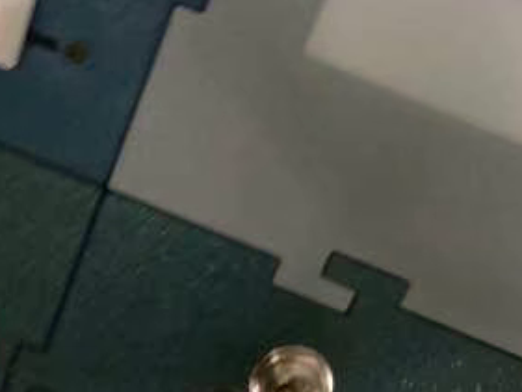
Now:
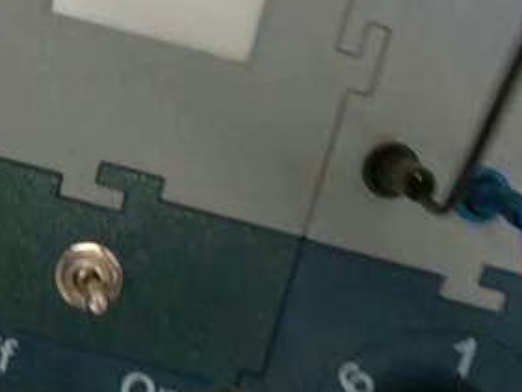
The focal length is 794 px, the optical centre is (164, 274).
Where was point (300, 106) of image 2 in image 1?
out of view
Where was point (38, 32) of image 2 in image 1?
[281, 78]
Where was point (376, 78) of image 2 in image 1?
out of view
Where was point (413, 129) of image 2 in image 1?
out of view
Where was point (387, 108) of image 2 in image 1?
out of view
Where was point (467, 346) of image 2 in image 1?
out of view
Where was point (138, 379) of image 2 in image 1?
out of view
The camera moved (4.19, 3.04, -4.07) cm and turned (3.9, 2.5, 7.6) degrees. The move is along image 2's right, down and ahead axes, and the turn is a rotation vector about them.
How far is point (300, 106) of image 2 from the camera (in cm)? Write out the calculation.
Match in image 1: out of view, so can't triangulate
Estimated depth: about 19.3 cm
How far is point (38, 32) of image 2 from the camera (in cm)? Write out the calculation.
Match in image 1: (281, 78)
Lens distortion: small
Corrected for the turn = (281, 78) rotated by (-3.9, -2.5, -7.6) degrees = (222, 124)
Disparity in x = 222 - 38 = 184 px
Pixels from centre = 222 - 164 = 58 px
Depth = (focal length * move right - pixels from centre * move ahead) / disparity = (794 * 4.19 - 58 * (-4.07)) / 184 = (3326.86 - (-236.06)) / 184 = 3562.92 / 184 = 19.4 cm
